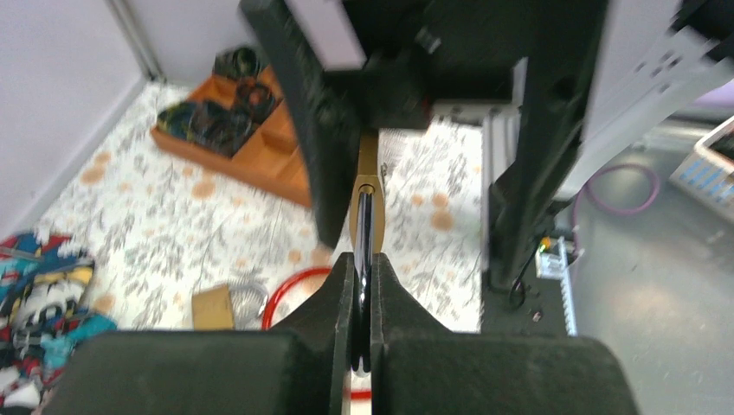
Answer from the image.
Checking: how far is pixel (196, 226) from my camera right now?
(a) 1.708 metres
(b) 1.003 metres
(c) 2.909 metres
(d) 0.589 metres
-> d
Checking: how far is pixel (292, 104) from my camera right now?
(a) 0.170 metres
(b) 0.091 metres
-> a
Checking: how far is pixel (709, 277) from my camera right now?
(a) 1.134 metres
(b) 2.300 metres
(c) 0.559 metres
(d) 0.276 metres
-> c
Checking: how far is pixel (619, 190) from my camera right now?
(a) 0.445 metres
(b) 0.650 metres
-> b
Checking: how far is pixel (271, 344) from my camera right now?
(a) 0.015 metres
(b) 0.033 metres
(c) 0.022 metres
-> b
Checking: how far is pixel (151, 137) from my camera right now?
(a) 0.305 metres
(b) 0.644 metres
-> b
